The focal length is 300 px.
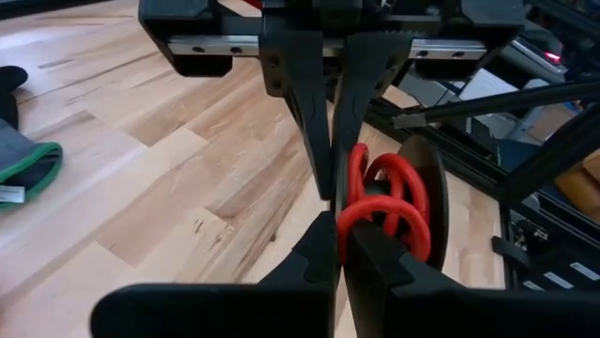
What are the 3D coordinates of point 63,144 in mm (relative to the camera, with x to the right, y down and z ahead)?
(-241, -28, 302)

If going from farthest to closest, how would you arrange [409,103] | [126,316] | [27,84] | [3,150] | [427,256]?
1. [409,103]
2. [27,84]
3. [3,150]
4. [427,256]
5. [126,316]

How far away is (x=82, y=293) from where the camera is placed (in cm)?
22.8

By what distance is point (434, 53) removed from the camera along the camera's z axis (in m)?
0.162

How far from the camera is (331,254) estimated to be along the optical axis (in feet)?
0.232

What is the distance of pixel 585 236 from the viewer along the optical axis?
493 millimetres

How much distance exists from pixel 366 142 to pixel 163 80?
1.019ft

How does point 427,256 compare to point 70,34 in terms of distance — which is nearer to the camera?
point 427,256

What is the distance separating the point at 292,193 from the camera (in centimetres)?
36.3

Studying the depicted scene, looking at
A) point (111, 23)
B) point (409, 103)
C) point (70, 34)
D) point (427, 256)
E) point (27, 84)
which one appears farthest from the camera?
point (409, 103)

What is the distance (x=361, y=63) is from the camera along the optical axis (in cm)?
14.1

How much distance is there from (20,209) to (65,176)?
0.044 meters

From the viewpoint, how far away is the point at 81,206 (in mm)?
270

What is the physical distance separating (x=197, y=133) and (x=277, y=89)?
23.2cm

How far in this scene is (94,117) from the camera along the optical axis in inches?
13.26

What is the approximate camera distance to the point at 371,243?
0.076 meters

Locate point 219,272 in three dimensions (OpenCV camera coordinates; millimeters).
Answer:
(-75, 91, 273)

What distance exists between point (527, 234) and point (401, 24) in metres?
0.534

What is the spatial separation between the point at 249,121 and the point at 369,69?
0.983 ft

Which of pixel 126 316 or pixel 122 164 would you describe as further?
pixel 122 164

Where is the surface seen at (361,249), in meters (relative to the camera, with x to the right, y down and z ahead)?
(0.014, 0.019, 0.074)

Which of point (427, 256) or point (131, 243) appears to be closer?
point (427, 256)

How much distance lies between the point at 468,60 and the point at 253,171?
0.829ft
